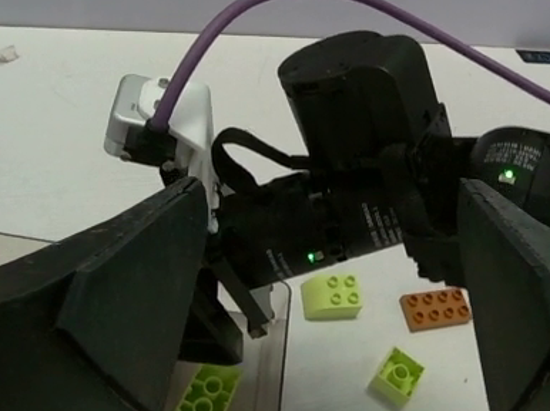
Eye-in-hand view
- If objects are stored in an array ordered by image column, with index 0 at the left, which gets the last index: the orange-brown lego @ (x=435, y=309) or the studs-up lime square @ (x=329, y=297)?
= the orange-brown lego
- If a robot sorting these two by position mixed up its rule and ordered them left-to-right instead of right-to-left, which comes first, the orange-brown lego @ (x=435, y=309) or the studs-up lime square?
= the studs-up lime square
